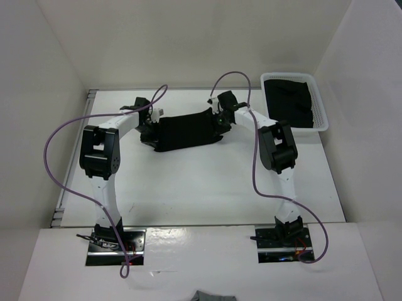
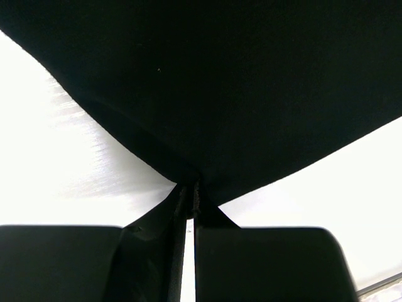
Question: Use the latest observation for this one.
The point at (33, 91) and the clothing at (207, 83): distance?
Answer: 7.5 cm.

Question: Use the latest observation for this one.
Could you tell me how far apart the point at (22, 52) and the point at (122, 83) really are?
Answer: 3.7 cm.

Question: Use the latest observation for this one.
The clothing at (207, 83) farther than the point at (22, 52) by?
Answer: 2.7 cm.

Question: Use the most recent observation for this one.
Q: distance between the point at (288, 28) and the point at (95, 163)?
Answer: 11.6 cm.

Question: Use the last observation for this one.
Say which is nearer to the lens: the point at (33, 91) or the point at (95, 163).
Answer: The point at (33, 91).

